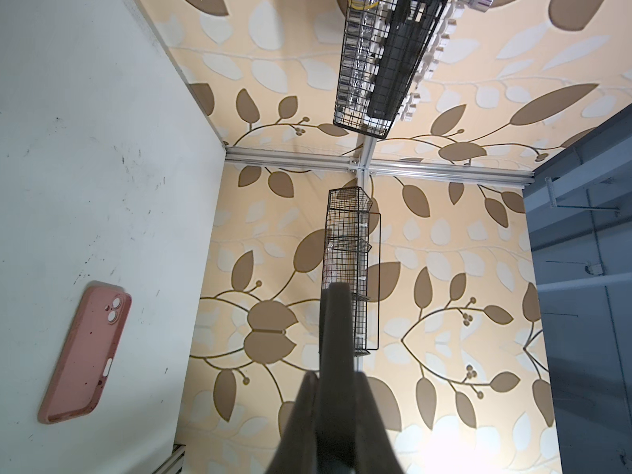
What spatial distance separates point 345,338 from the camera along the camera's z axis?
9.2 centimetres

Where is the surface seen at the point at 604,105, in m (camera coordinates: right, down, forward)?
(0.625, -0.267, 0.524)

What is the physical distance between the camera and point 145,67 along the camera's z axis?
44.9cm

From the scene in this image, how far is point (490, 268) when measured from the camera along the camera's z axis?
745 millimetres

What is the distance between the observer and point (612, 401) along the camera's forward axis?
2.14 metres

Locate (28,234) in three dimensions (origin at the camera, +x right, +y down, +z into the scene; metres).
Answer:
(-0.299, -0.002, 0.300)

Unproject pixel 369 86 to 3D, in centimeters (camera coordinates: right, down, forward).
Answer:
(7.3, -18.7, 34.6)

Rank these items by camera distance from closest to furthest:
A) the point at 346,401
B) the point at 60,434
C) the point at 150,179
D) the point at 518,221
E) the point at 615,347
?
the point at 346,401, the point at 60,434, the point at 150,179, the point at 518,221, the point at 615,347

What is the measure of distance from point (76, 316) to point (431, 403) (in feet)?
2.42

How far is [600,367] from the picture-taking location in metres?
2.27

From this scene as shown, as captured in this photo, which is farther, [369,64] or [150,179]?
[150,179]

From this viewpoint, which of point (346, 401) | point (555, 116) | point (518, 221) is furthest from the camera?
point (518, 221)

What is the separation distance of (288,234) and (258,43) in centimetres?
44.3

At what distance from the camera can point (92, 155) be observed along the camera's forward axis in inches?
14.44

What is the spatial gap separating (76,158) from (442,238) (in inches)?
31.60

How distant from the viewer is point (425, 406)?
2.157 ft

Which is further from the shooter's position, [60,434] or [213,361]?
[213,361]

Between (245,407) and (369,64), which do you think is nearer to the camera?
(369,64)

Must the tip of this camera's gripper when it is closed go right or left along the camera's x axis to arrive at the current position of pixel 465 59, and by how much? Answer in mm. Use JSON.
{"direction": "right", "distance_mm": 275}

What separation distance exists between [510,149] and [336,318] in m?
0.84

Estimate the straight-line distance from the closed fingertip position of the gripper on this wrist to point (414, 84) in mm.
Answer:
358

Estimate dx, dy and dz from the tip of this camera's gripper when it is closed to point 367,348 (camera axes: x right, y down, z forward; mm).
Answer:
(131, 222, 590)

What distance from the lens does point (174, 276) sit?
0.57m

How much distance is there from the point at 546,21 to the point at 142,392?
2.932ft

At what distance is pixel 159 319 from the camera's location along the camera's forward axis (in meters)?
0.53

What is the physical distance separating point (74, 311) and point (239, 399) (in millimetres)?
456

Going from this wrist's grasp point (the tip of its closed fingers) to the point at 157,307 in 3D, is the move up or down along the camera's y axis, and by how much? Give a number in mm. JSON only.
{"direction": "down", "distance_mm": 72}
